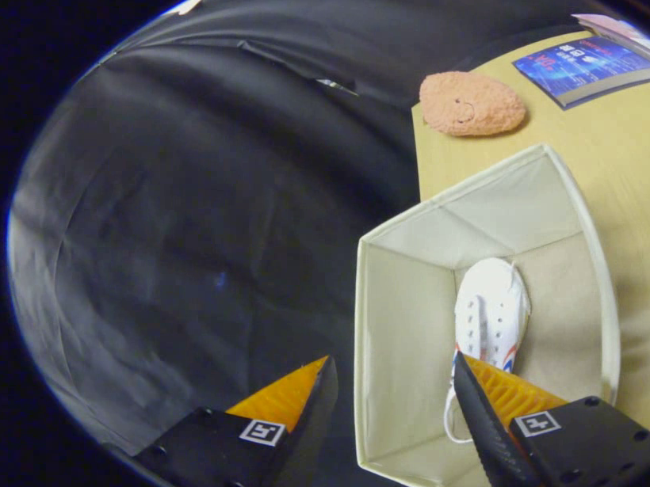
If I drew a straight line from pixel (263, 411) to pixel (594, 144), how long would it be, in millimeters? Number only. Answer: 423
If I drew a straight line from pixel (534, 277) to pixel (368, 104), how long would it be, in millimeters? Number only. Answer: 689
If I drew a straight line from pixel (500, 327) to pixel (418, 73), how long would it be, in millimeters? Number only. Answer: 728
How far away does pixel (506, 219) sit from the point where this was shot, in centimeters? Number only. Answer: 17.4
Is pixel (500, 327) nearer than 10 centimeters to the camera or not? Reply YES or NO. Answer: NO
